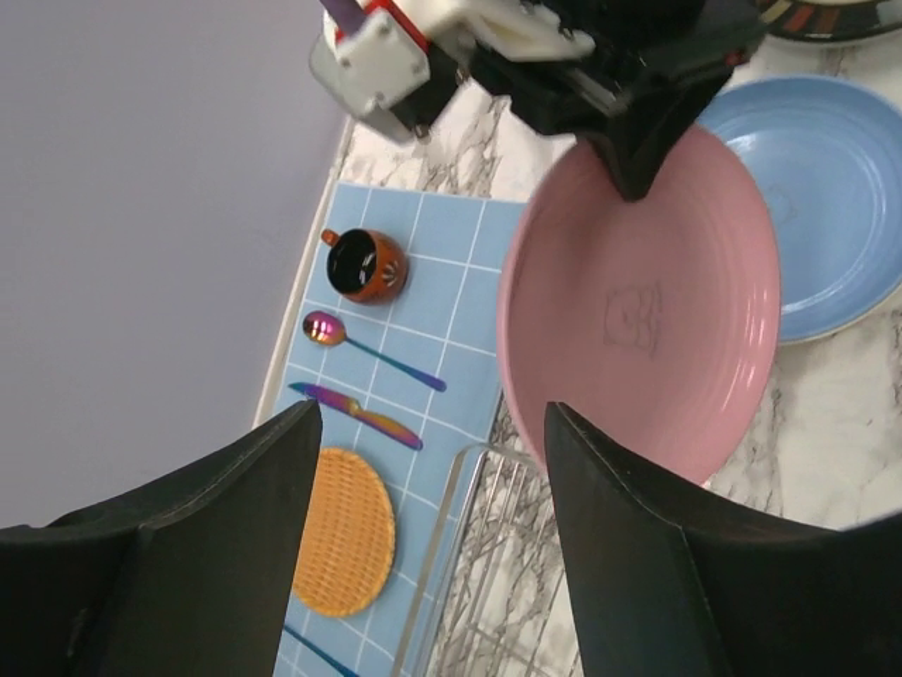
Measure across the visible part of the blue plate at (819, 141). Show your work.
True size ≈ 18.0 cm
Edges: (785, 78), (870, 308)
Size in pixels = √((870 − 785)² + (308 − 78)²) = 245 px
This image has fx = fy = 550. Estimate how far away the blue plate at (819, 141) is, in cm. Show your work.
Distance from the camera = focal length × true size ÷ size in pixels = 550 × 18.0 ÷ 245 = 40.4 cm
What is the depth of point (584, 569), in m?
0.107
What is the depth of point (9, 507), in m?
0.521
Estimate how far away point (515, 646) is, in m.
0.499
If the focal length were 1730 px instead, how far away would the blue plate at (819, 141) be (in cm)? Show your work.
Distance from the camera = focal length × true size ÷ size in pixels = 1730 × 18.0 ÷ 245 = 127.1 cm
